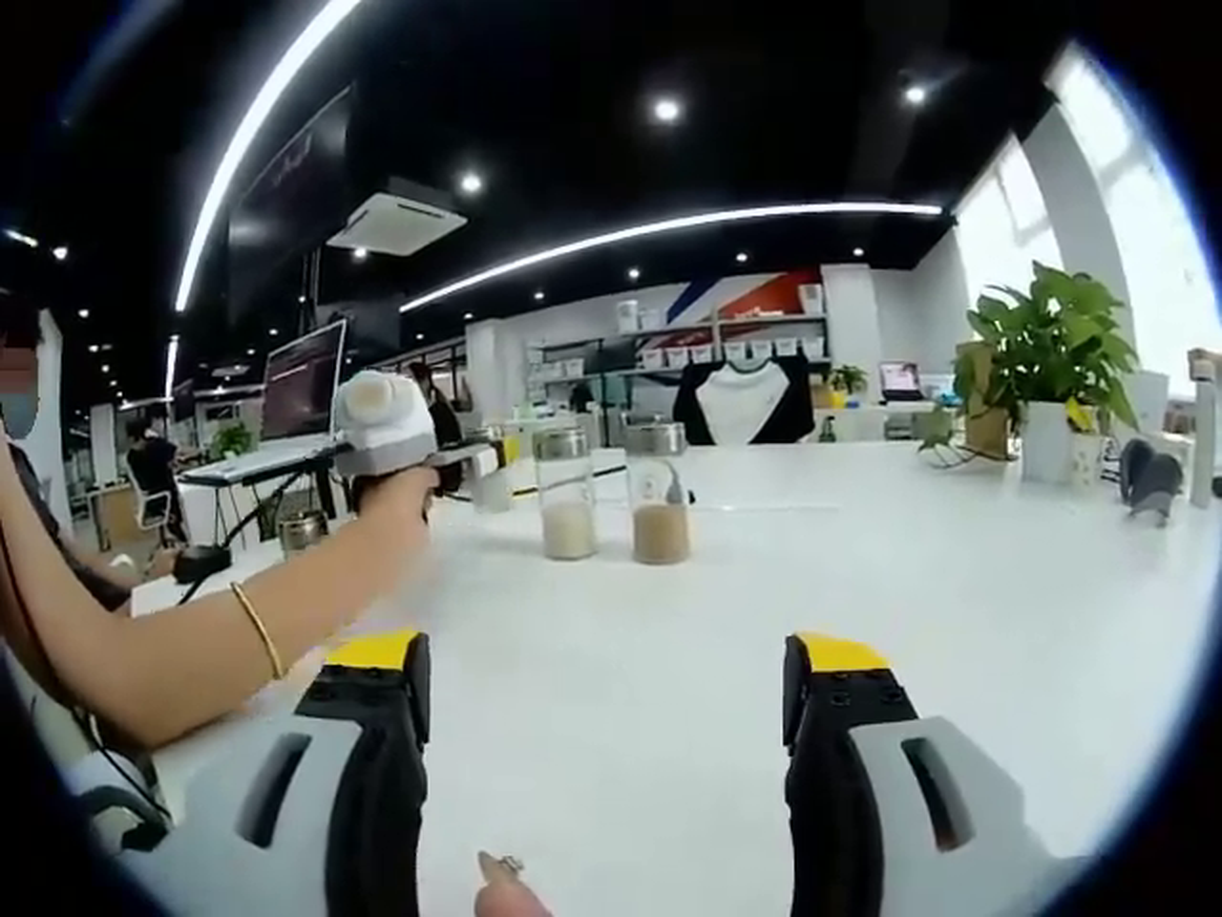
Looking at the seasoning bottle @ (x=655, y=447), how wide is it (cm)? about 5.0 cm
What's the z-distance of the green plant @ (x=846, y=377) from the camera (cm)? about 270.4 cm
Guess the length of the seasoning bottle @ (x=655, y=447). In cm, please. about 12.2 cm
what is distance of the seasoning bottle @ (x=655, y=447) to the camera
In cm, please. about 33.6 cm
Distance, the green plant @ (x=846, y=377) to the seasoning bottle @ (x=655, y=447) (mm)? about 3063 mm
